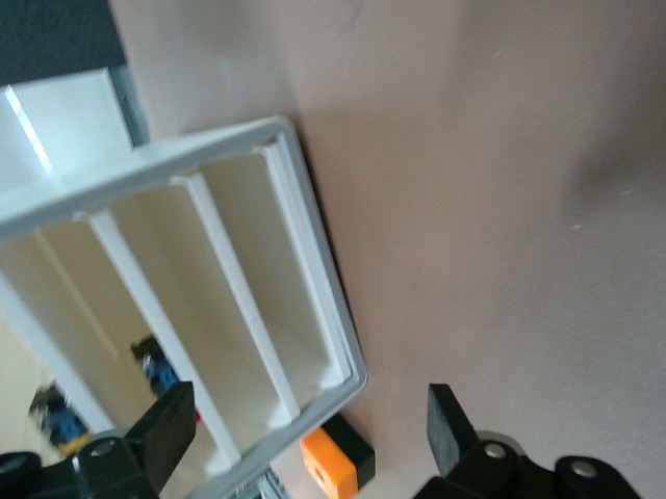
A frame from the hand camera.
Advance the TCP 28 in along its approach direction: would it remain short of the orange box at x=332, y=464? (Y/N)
N.

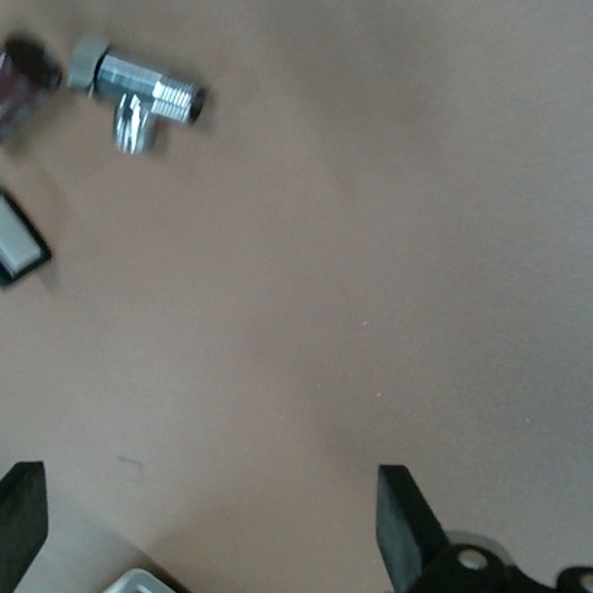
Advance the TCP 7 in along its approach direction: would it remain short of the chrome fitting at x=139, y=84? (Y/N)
N.

